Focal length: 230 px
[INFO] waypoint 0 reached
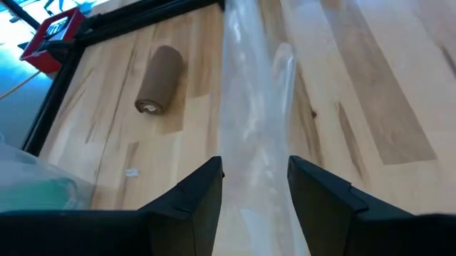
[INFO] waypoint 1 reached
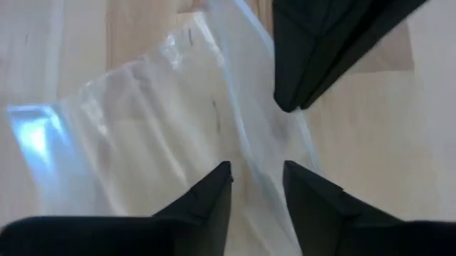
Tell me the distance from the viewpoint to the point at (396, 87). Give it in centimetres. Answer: 16
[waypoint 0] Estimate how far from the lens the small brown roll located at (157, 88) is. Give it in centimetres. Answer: 33
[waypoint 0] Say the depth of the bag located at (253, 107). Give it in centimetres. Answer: 30
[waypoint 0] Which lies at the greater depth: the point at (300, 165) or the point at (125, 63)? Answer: point at (125, 63)
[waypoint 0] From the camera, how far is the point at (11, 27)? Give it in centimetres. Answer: 286
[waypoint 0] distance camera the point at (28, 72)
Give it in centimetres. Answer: 225
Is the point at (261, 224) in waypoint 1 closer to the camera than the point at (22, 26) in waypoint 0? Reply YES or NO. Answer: YES.
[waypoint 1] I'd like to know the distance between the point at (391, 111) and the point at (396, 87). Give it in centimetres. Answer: 2
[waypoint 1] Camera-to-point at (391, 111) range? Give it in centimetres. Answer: 16
